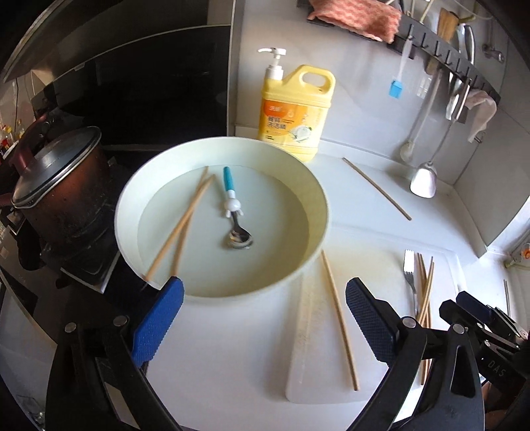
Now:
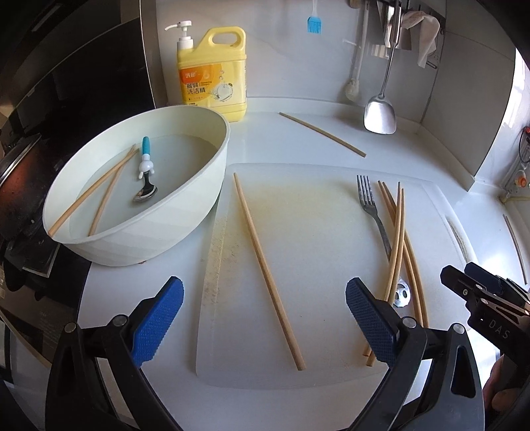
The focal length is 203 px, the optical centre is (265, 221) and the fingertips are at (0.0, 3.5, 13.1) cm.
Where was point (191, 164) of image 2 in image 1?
[278, 213]
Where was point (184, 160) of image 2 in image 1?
[268, 205]
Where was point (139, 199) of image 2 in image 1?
[234, 245]
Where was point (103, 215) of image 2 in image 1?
[186, 251]
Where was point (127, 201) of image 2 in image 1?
[215, 240]
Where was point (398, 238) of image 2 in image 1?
[424, 305]
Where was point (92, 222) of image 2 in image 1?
[172, 256]
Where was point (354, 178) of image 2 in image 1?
[402, 250]
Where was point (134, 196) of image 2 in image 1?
[223, 237]
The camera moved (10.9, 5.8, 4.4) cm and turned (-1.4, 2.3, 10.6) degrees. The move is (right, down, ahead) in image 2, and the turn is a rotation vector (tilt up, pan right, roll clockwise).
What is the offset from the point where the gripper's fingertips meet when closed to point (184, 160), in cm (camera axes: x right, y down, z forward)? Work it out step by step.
Same point in image 1: (268, 205)
Lens distortion: too large to triangulate
Depth ≈ 27.5 cm
Right of the camera ≈ -12.1 cm
Down from the camera ≈ -9.1 cm
Offset = (right, down, depth) - fingertips = (-12.1, -9.1, 27.5) - (0.0, 3.5, 13.1) = (-12.1, -12.6, 14.4) cm
Between the fingers? no
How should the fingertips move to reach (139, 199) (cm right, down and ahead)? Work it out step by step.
Same point in image 1: (234, 245)
Lens distortion: too large to triangulate
Depth ≈ 21.7 cm
Right of the camera ≈ -15.7 cm
Down from the camera ≈ -2.8 cm
Offset = (right, down, depth) - fingertips = (-15.7, -2.8, 21.7) - (0.0, 3.5, 13.1) = (-15.7, -6.3, 8.6) cm
Between the fingers? no
